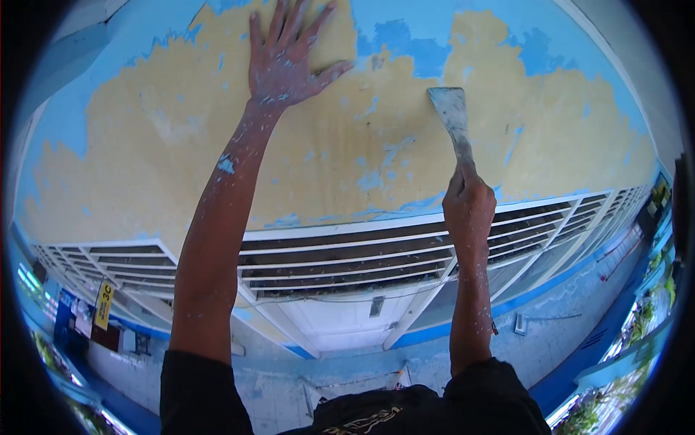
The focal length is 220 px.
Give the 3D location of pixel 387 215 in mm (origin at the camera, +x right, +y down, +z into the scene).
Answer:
(90, 10, 527)

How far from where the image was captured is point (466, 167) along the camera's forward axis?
0.951ft

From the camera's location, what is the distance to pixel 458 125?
12.55 inches

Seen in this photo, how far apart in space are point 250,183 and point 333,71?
19.2 centimetres

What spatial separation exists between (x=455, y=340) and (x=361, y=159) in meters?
0.377

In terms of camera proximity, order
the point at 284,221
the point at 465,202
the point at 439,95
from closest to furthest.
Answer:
the point at 465,202
the point at 439,95
the point at 284,221

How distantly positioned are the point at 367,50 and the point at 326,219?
0.367 meters

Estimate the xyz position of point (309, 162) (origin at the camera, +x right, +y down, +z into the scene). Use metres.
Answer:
(-0.075, -0.090, 0.403)

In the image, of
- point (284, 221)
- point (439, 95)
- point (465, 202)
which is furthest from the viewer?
point (284, 221)

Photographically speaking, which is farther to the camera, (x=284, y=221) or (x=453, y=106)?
(x=284, y=221)

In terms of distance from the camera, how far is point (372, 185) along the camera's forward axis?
0.457m

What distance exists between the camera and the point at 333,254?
0.684 m

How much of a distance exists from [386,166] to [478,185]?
200mm

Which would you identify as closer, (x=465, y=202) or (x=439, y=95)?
(x=465, y=202)

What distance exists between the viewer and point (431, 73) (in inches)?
11.62

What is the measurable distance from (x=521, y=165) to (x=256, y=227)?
71.1 centimetres

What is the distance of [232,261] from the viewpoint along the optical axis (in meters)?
0.222

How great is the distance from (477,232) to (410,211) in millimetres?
263

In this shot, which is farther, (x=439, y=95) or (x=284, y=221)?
(x=284, y=221)

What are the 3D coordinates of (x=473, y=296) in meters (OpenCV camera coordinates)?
(0.186, 0.129, 0.281)

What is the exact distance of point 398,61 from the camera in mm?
282

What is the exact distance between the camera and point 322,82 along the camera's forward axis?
0.274 meters

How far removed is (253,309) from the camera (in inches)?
37.14
